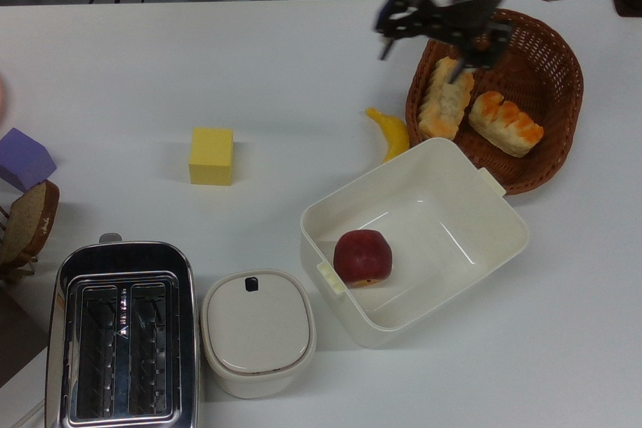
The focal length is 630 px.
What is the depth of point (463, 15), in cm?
65.5
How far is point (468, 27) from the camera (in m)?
0.670
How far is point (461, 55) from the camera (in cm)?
73.3
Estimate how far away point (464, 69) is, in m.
0.766
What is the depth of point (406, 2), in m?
0.703
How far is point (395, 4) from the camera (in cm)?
70.0
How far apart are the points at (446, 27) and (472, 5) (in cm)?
6.8
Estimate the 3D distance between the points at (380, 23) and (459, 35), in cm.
9.0
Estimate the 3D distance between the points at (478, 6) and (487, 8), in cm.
1.2
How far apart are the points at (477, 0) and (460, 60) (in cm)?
13.9
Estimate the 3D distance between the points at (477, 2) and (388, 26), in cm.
12.6
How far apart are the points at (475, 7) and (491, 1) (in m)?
0.015
